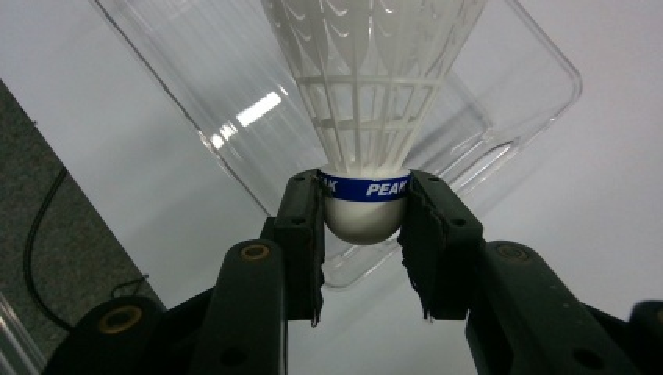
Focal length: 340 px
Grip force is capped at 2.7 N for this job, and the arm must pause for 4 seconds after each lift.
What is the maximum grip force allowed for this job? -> The maximum grip force allowed is 2.7 N.
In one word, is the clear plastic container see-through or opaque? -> Transparent
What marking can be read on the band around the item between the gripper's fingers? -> The band has the word "PEAK" printed on it in white letters.
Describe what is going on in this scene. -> A black two-fingered gripper is holding a white shuttlecock by its rounded base. Behind it, a clear plastic container rests on a white surface, and a dark cable lies on grey flooring off to the left.
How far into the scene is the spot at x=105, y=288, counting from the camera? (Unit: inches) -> Looks like 32 inches.
